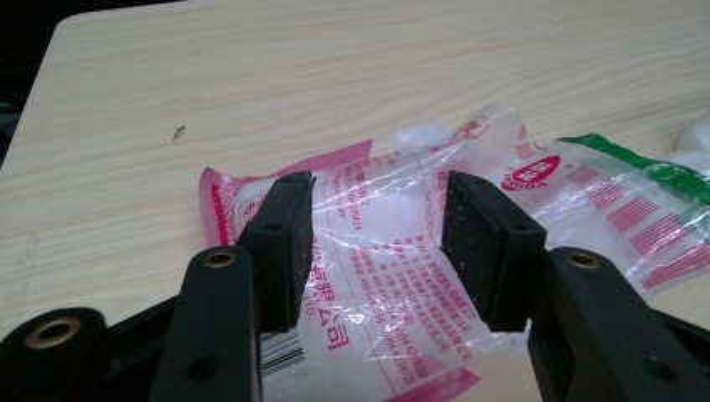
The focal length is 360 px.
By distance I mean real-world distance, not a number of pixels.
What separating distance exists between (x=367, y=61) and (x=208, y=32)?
158mm

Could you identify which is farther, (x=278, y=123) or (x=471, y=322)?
(x=278, y=123)

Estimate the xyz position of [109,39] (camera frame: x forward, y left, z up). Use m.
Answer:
(0.336, 0.229, 0.151)

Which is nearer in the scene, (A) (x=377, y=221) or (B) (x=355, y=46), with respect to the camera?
(A) (x=377, y=221)

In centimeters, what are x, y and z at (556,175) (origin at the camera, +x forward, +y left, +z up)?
(16.3, -9.1, 1.2)

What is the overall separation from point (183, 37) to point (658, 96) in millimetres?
416

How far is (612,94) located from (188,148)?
1.081 feet

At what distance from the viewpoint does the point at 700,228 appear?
128 mm

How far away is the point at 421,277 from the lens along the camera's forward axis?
152 mm

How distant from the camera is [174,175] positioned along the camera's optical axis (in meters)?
0.233

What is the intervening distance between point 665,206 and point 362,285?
0.388ft

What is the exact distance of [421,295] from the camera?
5.75 inches

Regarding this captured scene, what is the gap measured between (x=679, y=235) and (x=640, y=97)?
8.67 inches

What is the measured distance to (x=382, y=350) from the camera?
0.425 ft

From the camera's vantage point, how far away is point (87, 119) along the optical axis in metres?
0.265

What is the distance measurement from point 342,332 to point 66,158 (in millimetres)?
231

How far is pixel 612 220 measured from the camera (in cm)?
14.0

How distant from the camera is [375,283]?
0.483ft

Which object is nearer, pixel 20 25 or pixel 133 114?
pixel 133 114

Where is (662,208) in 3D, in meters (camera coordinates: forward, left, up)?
(0.135, -0.115, -0.003)

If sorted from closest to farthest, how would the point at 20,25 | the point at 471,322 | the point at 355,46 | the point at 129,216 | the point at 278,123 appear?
the point at 471,322
the point at 129,216
the point at 278,123
the point at 355,46
the point at 20,25

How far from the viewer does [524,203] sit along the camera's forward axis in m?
0.162

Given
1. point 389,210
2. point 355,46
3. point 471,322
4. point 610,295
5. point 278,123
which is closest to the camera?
point 610,295
